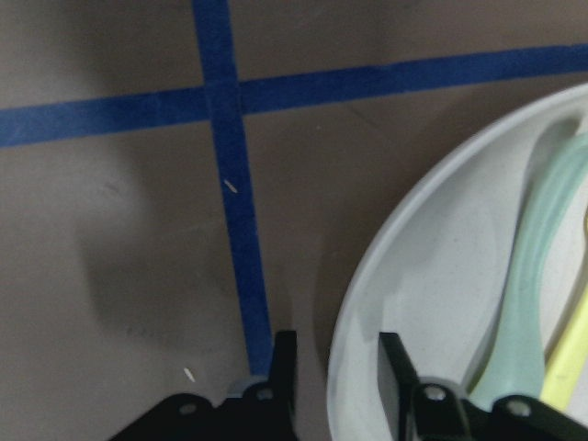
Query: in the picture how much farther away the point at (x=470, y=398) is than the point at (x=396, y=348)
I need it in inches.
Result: 1.9 inches.
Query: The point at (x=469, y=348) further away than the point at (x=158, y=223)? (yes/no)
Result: Yes.
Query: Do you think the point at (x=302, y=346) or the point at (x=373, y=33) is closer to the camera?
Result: The point at (x=373, y=33).
